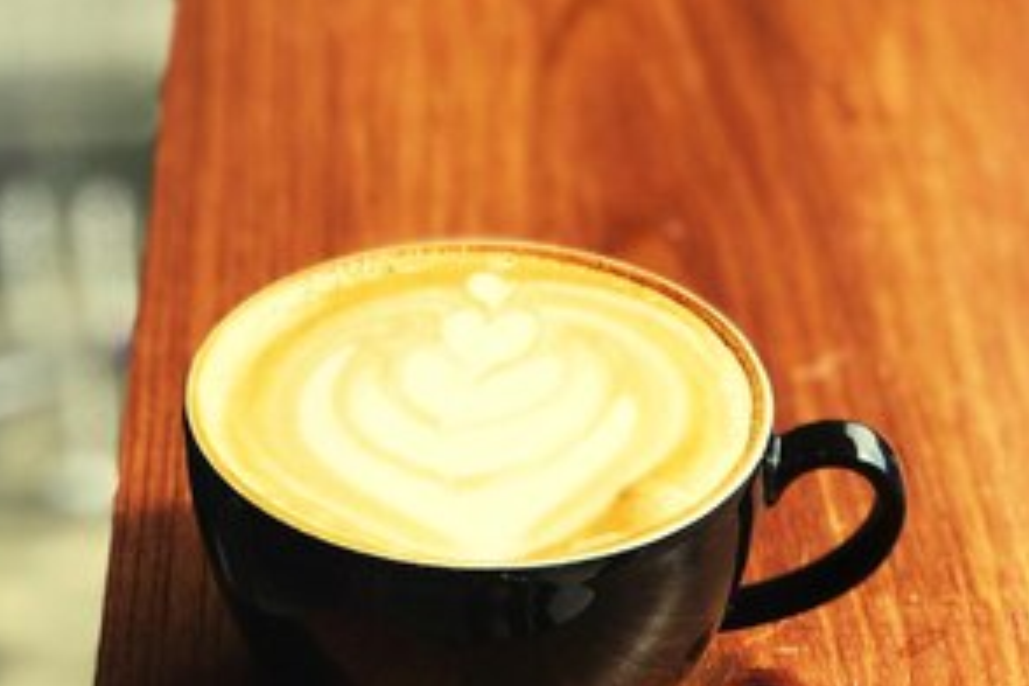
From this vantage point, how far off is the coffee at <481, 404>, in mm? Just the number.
851
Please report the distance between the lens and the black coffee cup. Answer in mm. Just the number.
802
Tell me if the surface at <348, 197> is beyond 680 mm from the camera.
Yes.
